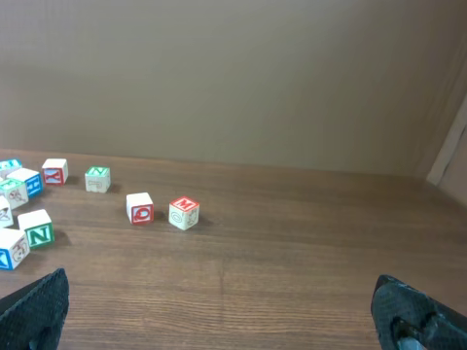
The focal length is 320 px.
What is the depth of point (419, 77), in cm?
59.6
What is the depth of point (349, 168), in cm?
67.4
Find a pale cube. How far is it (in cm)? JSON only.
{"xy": [4, 246], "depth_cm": 31.9}
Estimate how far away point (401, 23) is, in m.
0.551
